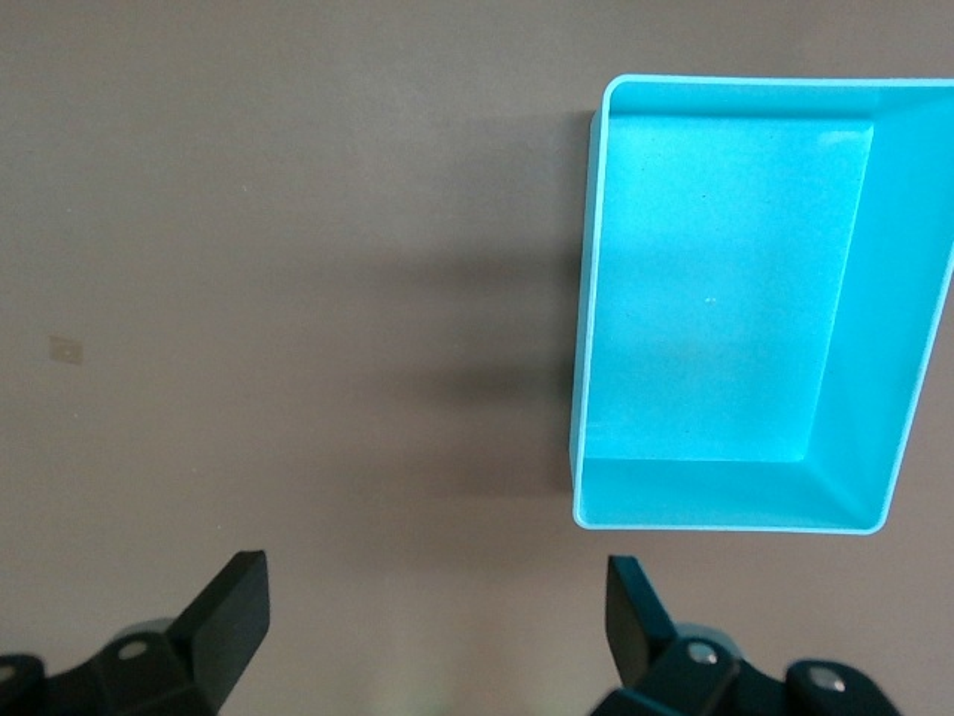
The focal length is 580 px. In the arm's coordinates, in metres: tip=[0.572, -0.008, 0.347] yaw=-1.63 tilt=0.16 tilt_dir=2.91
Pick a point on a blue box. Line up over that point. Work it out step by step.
Blue box: pixel (880, 284)
Where the gripper would land: (475, 320)
Offset right in the picture: about 0.315 m
Offset up in the picture: about 0.037 m
Picture right, in the arm's axes = (cos(yaw), sin(yaw)) = (cos(-1.63), sin(-1.63)) = (-0.059, -0.998)
Picture up, in the arm's axes = (-sin(yaw), cos(yaw)) = (0.998, -0.059)
Move = offset right * picture right + offset up * picture up = 0.315 * (-0.059, -0.998) + 0.037 * (0.998, -0.059) = (0.018, -0.317) m
Goal = tip + move = (0.572, -0.008) + (0.018, -0.317) = (0.590, -0.325) m
Distance to move = sqrt(0.018^2 + (-0.317)^2) = 0.318 m
Lined up before moving (within 0.02 m)? 0.318 >= 0.02, so no
